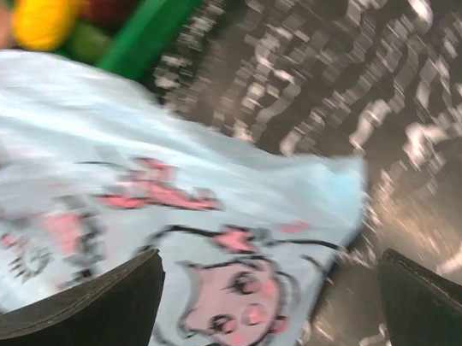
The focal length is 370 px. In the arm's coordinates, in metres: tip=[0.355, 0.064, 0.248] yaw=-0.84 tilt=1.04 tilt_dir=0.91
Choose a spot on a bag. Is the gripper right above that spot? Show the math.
Bag: pixel (13, 108)
Spot straight below the gripper: (339, 259)
Gap right in the picture ≈ -0.169 m
Gap up in the picture ≈ 0.091 m
Picture right, in the arm's axes = (cos(yaw), sin(yaw)) = (cos(-0.84), sin(-0.84)) = (0.667, -0.745)
Picture up, in the arm's axes = (-sin(yaw), cos(yaw)) = (0.745, 0.667)
Move = gap right * picture right + gap up * picture up = -0.169 * (0.667, -0.745) + 0.091 * (0.745, 0.667) = (-0.045, 0.187) m
New position = tip + move = (0.355, 0.064) + (-0.045, 0.187) = (0.310, 0.251) m
Distance to move = sqrt((-0.045)^2 + 0.187^2) = 0.192 m
Lined up (within 0.02 m)? 0.192 >= 0.02, so no
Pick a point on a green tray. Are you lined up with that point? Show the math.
Green tray: pixel (146, 34)
Spot straight below the gripper: (339, 259)
Gap right in the picture ≈ -0.204 m
Gap up in the picture ≈ 0.257 m
Picture right, in the arm's axes = (cos(yaw), sin(yaw)) = (cos(-0.84), sin(-0.84)) = (0.667, -0.745)
Picture up, in the arm's axes = (-sin(yaw), cos(yaw)) = (0.745, 0.667)
Move = gap right * picture right + gap up * picture up = -0.204 * (0.667, -0.745) + 0.257 * (0.745, 0.667) = (0.055, 0.323) m
New position = tip + move = (0.355, 0.064) + (0.055, 0.323) = (0.410, 0.387) m
Distance to move = sqrt(0.055^2 + 0.323^2) = 0.328 m
Lined up (within 0.02 m)? 0.328 >= 0.02, so no
